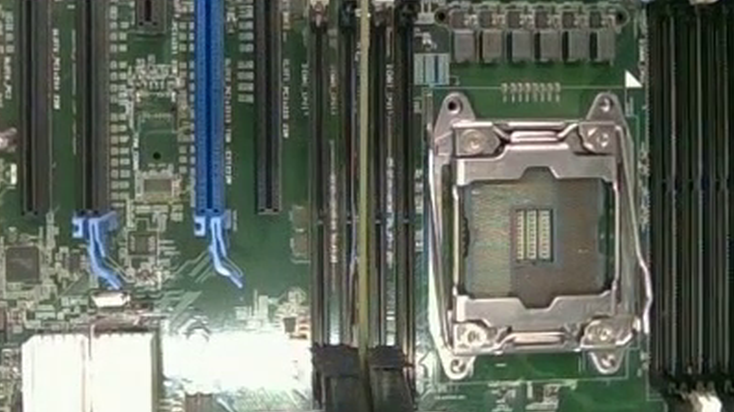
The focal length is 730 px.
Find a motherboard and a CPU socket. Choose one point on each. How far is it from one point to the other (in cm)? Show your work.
Motherboard: at (239, 108), depth ≈ 26.3 cm
CPU socket: at (538, 270), depth ≈ 26.5 cm
Difference across the image ≈ 12.4 cm
Depth difference = 26.5 − 26.3 = 0.2 cm
Distance = √(difference across the image² + depth difference²) = √(12.4² + 0.2²) = 12.4 cm
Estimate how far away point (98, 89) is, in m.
0.260
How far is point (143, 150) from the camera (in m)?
0.261
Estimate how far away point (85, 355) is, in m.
0.253
